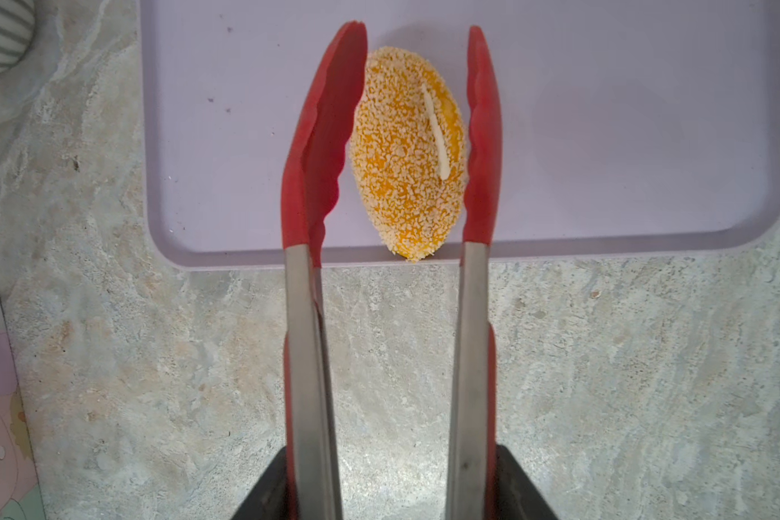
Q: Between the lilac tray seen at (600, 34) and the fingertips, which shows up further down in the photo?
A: The fingertips
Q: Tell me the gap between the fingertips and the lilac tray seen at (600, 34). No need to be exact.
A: Roughly 0.24m
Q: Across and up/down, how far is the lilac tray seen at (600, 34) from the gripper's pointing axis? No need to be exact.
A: 0.12m right; 0.09m up
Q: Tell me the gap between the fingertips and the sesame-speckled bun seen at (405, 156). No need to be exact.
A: Roughly 0.13m
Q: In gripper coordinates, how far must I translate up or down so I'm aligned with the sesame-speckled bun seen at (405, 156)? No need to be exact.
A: 0.04m up
